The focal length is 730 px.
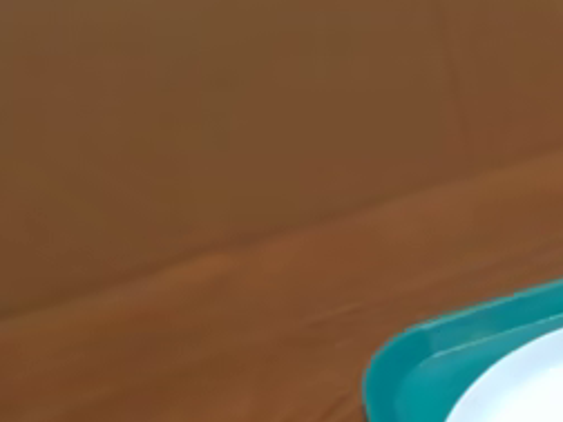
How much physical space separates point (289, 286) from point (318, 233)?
7.9 cm

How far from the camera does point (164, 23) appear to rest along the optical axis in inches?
22.99

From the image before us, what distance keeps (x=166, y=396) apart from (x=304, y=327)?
0.09m

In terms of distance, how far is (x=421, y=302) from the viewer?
461 millimetres

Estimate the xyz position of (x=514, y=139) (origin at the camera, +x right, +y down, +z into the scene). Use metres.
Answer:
(0.204, -0.064, 0.620)

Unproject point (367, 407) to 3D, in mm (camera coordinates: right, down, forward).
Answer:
(43, 98, 358)

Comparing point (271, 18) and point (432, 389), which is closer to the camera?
point (432, 389)

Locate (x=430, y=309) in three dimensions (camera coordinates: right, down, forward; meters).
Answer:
(0.093, 0.062, 0.449)

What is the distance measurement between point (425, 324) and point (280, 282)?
16.6cm

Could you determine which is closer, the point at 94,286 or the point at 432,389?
the point at 432,389

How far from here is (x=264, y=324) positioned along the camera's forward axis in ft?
1.64

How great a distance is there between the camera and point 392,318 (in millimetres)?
456

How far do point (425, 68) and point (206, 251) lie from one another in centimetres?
23.9

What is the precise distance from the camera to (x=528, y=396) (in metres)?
0.33

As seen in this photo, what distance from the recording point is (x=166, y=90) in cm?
60.1

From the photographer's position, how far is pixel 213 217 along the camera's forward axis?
0.64m

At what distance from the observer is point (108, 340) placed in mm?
554

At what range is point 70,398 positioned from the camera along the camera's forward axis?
49.6 centimetres

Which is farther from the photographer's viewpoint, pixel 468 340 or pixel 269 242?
pixel 269 242

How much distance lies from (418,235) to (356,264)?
5.4 centimetres

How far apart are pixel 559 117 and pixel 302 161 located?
0.23m
